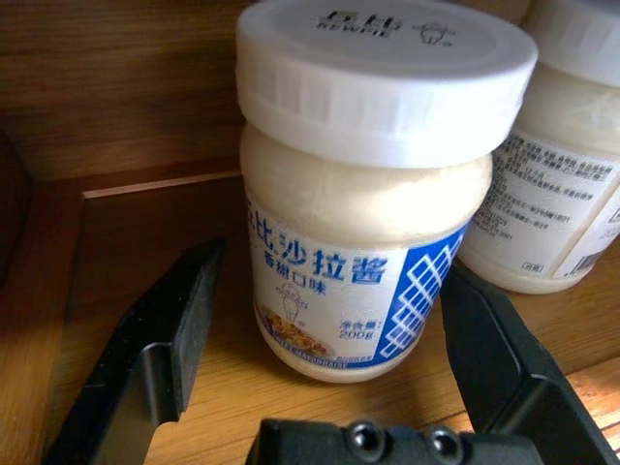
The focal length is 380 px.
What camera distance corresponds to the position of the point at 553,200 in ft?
0.380

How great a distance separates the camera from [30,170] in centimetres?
17.0

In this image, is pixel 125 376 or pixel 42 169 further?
pixel 42 169

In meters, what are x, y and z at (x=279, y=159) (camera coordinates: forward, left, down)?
(0.073, 0.006, -0.014)

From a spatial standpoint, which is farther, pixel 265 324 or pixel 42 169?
pixel 42 169

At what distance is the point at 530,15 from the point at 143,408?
0.446 ft

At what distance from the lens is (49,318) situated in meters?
0.128

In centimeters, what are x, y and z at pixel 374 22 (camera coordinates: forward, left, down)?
(7.5, -1.3, -4.2)

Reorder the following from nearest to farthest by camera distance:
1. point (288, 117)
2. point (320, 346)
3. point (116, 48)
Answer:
point (288, 117) → point (320, 346) → point (116, 48)

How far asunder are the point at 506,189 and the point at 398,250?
0.067 metres

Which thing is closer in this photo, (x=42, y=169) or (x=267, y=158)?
(x=267, y=158)

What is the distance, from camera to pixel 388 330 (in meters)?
0.096

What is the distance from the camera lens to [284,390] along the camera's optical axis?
0.373 ft

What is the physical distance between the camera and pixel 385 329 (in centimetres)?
9.5

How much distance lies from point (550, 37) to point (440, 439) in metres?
0.101

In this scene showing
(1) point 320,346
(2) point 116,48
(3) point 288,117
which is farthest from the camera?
(2) point 116,48

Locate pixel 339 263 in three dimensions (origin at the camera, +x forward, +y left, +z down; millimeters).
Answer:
(79, -6, 6)

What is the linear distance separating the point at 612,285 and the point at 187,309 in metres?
0.162

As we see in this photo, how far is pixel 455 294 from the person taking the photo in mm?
98

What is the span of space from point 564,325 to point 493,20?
110mm

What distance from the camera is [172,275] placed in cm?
8.6

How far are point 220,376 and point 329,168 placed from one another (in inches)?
3.09

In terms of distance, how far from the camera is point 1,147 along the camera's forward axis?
15.1cm
